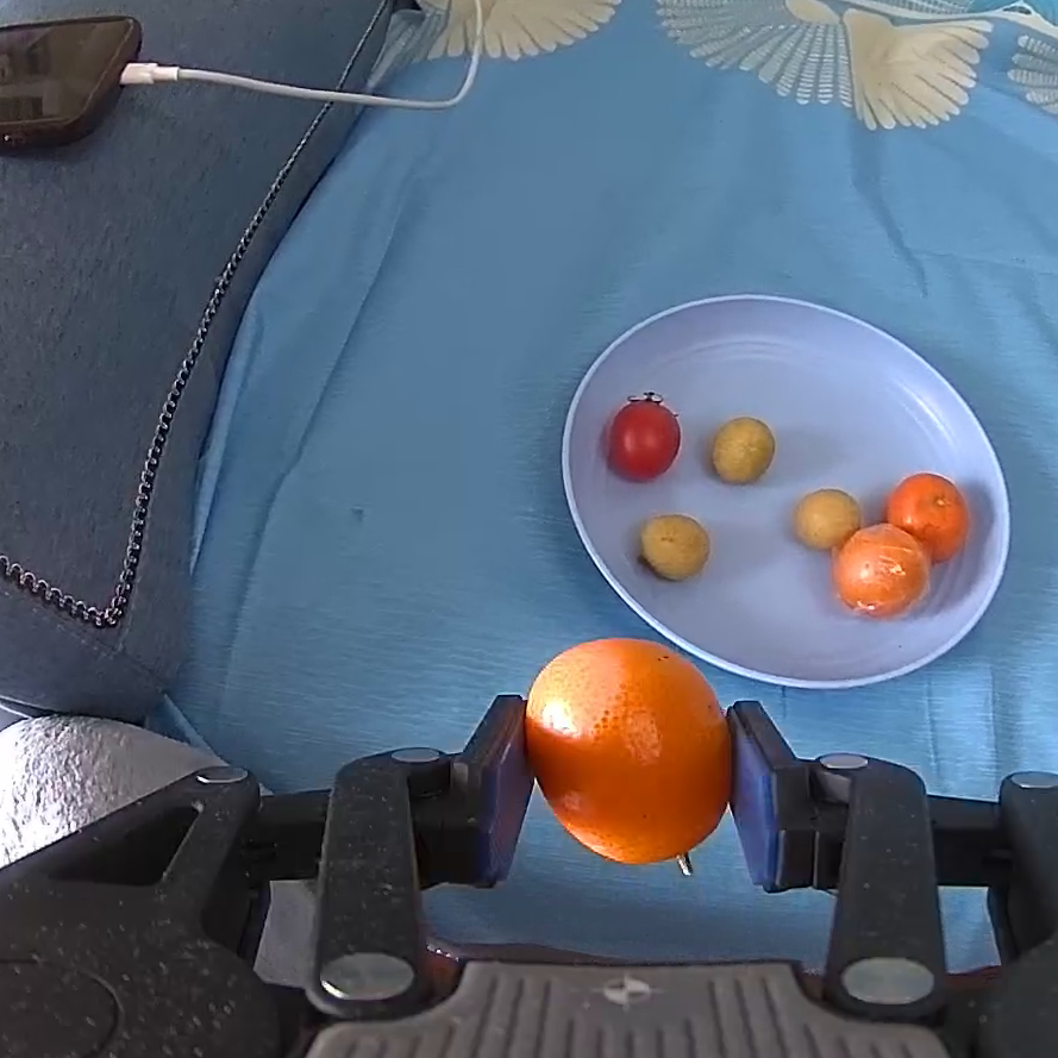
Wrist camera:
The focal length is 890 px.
Prompt: What depth does the camera see the plate at? Round it.
Response: 16 inches.

Prompt: how far is it the plate at (847, 375) to the tomato at (642, 439)
Round it.
Response: 5 inches.

Prompt: Tell me the distance from the camera to the tomato. Round it.
Response: 14 inches.

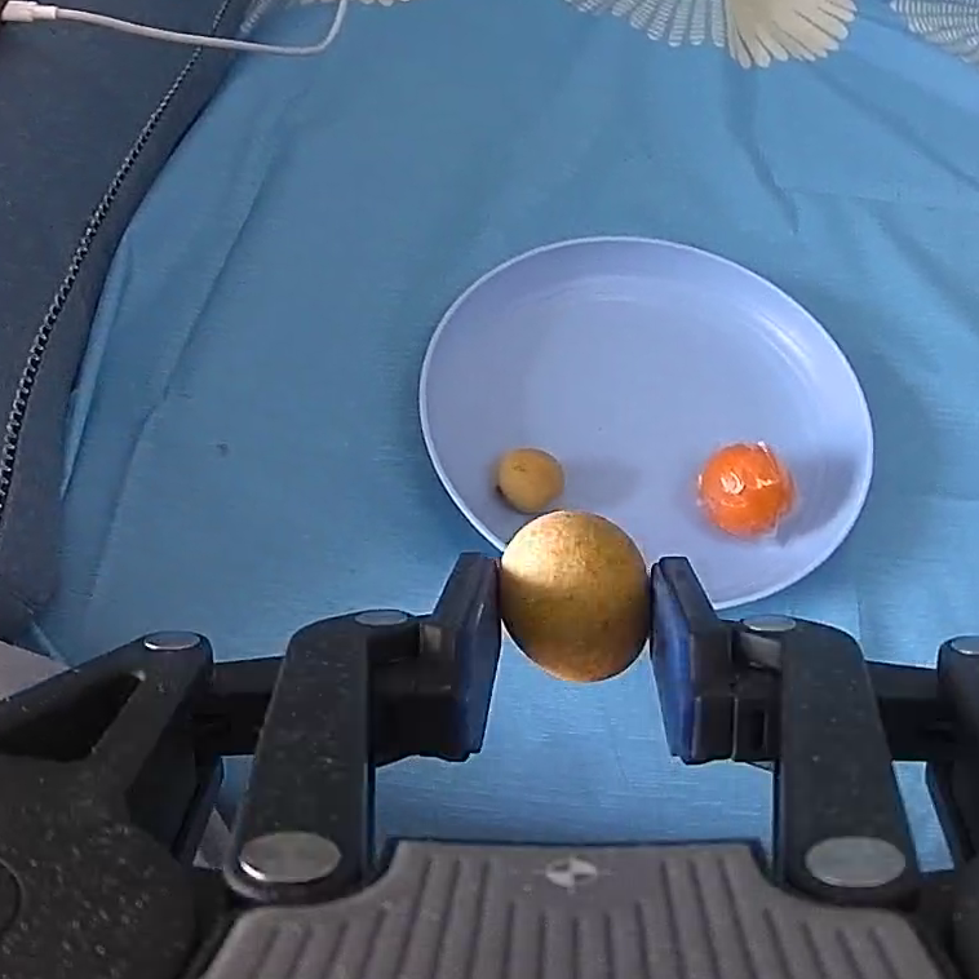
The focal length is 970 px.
Prompt: What depth does the camera see the small orange at? Round it.
Response: 14 inches.

Prompt: how far is it the small yellow fruit at (528, 475) to the small orange at (744, 488)
Round it.
Response: 3 inches.

Prompt: Tell me the distance from the camera to the small yellow fruit at (528, 475). Round it.
Response: 15 inches.

